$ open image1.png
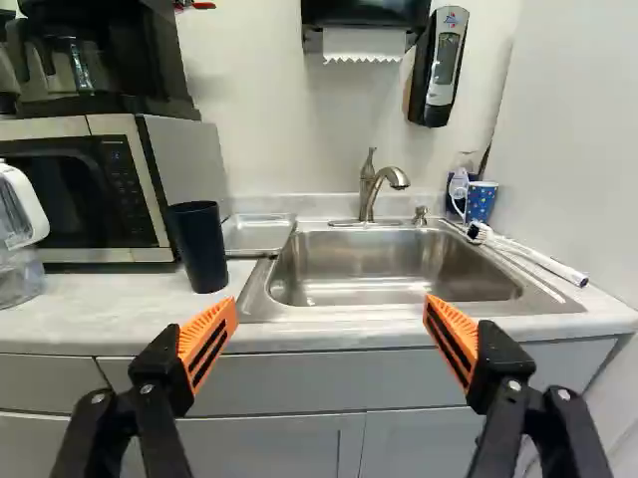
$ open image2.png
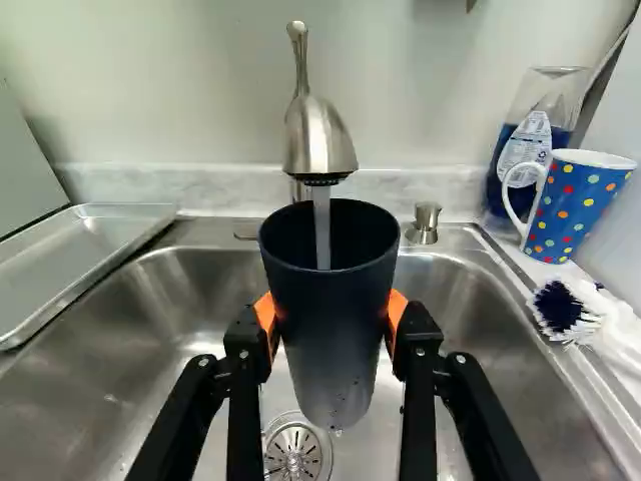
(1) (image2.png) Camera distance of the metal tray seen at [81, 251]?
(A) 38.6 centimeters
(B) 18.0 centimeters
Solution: (A) 38.6 centimeters
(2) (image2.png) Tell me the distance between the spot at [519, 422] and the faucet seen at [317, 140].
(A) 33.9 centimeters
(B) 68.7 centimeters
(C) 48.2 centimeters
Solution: (A) 33.9 centimeters
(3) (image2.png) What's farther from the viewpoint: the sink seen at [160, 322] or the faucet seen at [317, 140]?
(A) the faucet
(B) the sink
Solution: (B) the sink
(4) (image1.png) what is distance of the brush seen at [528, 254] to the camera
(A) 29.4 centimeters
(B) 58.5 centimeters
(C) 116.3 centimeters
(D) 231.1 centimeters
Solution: (B) 58.5 centimeters
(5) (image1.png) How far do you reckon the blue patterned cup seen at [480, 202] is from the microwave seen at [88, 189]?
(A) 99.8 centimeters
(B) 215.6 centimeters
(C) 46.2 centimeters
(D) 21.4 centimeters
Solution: (A) 99.8 centimeters
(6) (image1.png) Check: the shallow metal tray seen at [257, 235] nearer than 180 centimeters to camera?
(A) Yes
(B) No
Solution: (A) Yes
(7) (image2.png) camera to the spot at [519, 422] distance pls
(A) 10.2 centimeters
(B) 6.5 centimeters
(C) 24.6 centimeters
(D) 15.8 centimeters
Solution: (C) 24.6 centimeters
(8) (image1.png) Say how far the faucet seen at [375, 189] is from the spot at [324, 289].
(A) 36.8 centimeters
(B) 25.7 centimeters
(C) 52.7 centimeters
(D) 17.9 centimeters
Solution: (A) 36.8 centimeters
